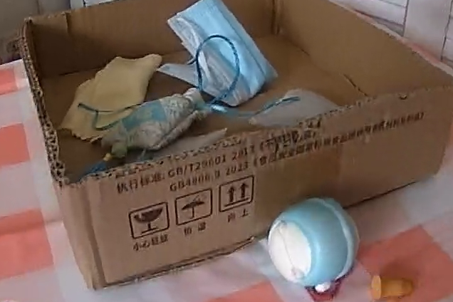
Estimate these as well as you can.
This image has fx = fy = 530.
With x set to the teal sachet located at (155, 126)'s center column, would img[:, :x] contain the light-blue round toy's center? no
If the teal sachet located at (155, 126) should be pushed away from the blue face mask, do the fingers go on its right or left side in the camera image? right
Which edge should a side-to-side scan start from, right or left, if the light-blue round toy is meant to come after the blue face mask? left
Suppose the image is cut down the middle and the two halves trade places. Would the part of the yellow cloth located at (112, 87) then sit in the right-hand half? yes
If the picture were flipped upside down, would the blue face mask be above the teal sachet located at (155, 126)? no
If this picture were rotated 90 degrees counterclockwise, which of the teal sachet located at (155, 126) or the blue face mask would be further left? the blue face mask
